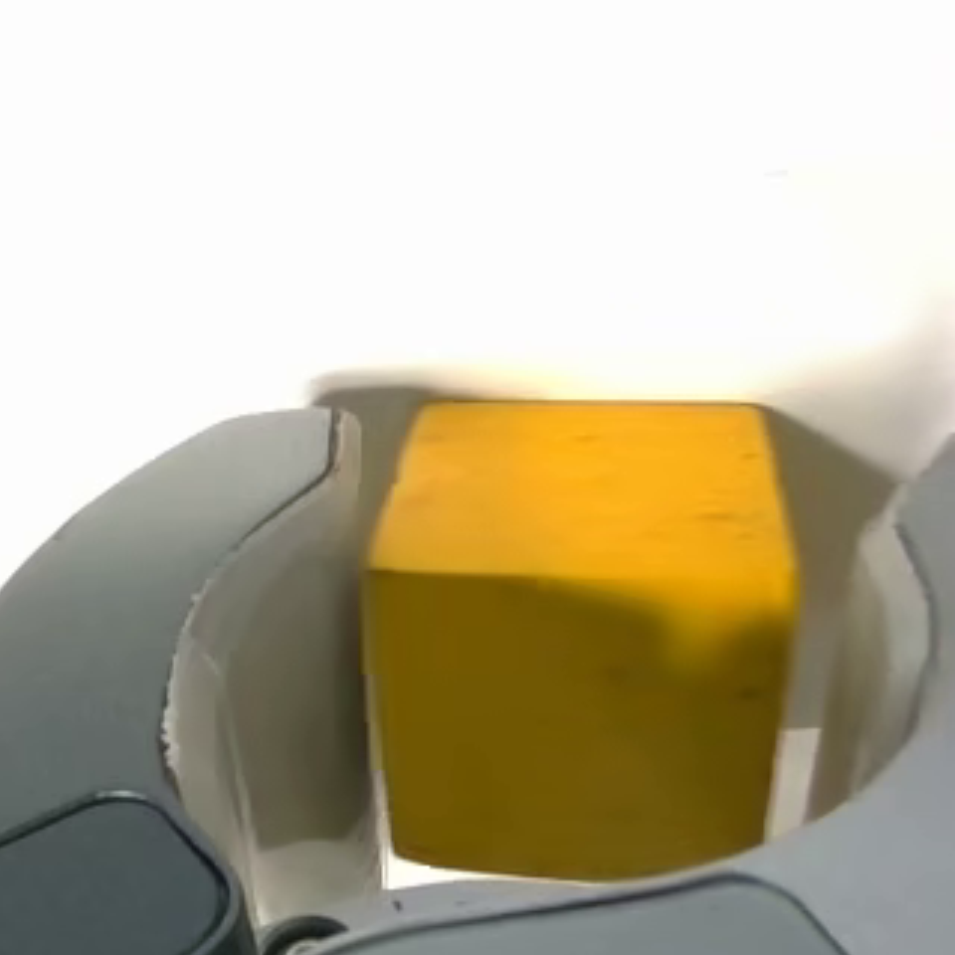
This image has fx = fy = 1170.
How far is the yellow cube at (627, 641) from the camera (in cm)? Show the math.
True span ≈ 3.8 cm
Opposite edges: (368, 641), (789, 641)
Span in the image = 789 - 368 = 421 px
Depth = focal length × true span / span in the image = 1170 × 3.8 / 421 = 10.6 cm
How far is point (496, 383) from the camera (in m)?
0.139
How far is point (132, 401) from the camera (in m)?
0.153
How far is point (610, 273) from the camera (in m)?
0.130
